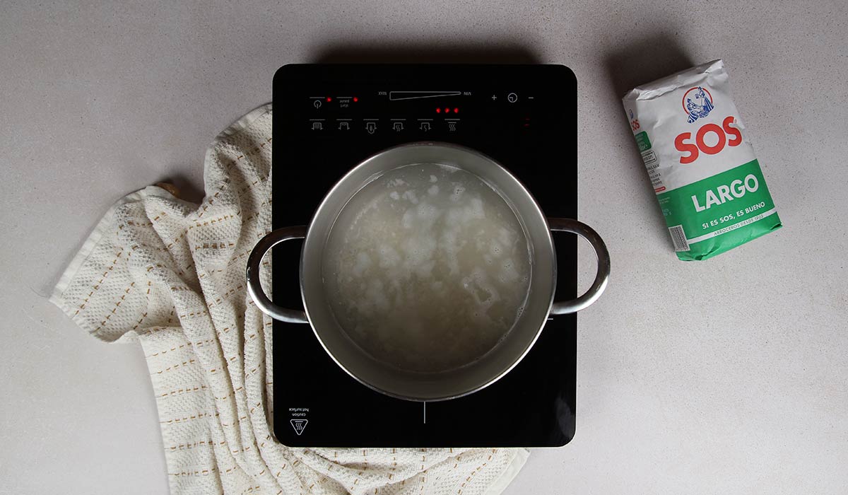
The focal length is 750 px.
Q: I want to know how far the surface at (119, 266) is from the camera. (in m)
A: 0.772
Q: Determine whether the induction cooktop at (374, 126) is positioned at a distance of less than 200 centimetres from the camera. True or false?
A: True.
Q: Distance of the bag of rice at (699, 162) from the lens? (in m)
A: 0.709
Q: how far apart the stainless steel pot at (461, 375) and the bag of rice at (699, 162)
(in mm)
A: 303
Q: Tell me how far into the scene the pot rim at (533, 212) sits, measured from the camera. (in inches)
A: 24.9
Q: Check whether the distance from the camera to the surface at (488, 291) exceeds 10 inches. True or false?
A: True.
